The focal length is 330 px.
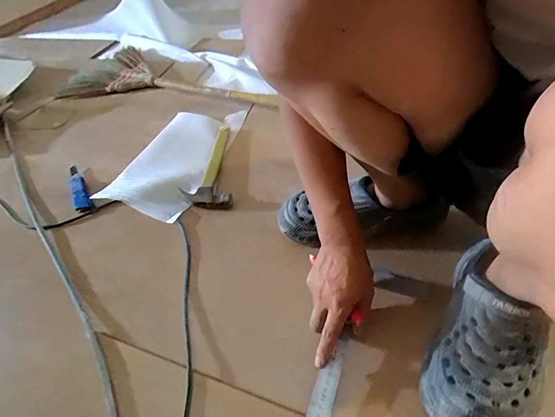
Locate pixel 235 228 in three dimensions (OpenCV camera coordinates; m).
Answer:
(-0.084, 0.039, 0.654)

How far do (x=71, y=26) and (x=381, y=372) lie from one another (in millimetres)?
1744

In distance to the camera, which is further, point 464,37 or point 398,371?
point 398,371

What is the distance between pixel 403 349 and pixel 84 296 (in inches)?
20.06

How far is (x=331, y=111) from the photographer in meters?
0.275

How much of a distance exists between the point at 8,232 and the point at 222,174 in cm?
45.7

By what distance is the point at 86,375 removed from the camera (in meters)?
0.449

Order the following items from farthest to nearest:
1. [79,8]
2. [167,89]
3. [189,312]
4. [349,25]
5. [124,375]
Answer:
[79,8], [167,89], [189,312], [124,375], [349,25]

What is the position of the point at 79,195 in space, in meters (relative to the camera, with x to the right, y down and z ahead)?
(-0.434, -0.029, 0.712)

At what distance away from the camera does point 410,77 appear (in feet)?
0.807

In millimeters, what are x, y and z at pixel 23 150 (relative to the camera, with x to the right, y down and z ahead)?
(-662, -151, 847)

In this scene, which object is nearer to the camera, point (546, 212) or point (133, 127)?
point (546, 212)

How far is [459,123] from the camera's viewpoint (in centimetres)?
29.6

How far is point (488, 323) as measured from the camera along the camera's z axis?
0.396m

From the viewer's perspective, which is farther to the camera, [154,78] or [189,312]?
[154,78]

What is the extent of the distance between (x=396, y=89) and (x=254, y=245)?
43.4cm

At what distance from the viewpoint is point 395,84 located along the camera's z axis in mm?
249

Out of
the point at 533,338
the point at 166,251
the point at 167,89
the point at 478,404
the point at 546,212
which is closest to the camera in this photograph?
the point at 546,212

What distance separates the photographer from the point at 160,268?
0.619 metres

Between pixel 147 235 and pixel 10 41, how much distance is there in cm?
119.1

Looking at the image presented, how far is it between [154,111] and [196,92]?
13.8 centimetres

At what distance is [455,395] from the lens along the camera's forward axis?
1.202 feet

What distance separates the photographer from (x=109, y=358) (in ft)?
1.541
